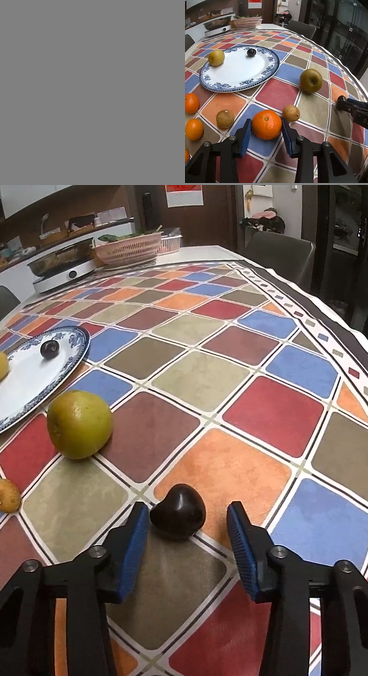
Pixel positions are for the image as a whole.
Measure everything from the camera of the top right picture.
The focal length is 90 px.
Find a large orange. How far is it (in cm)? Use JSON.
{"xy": [267, 124], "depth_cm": 10.0}
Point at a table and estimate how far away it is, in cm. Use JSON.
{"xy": [314, 116], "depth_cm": 14.3}
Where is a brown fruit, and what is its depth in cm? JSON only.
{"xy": [291, 113], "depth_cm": 12.1}
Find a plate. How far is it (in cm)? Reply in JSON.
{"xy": [263, 80], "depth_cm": 16.9}
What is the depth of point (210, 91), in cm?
16.5
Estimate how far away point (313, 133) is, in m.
0.124
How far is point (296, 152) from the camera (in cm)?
6.4
